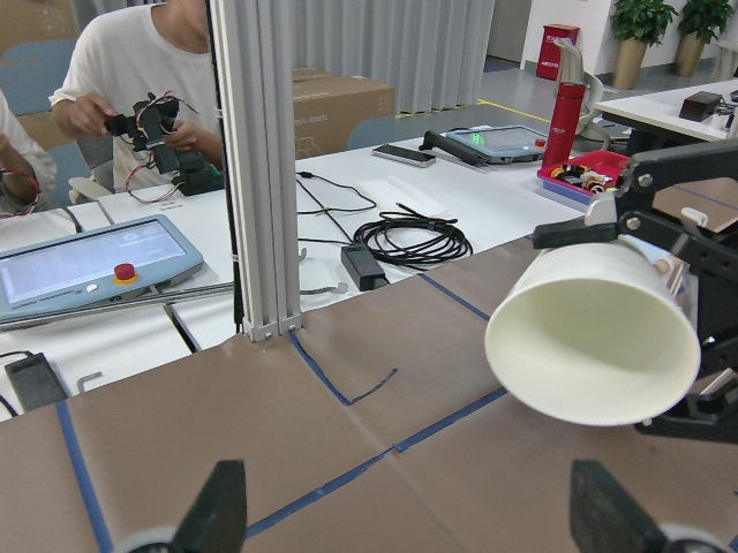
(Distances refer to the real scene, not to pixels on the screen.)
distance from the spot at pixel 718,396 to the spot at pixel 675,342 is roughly 5.5 cm
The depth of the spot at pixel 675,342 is 23.2 cm.
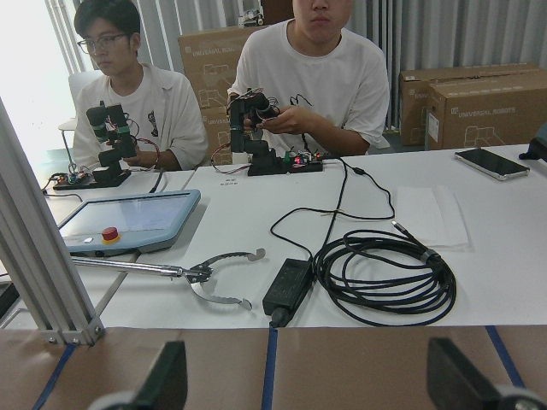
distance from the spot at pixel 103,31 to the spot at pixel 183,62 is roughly 154.8 cm
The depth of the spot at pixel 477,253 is 66.0 cm.
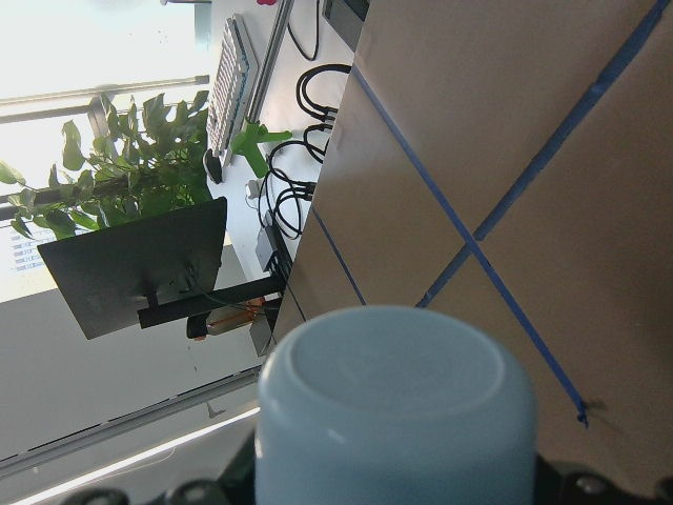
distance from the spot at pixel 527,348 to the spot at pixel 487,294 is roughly 5.6 cm
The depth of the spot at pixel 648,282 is 29.8 cm.
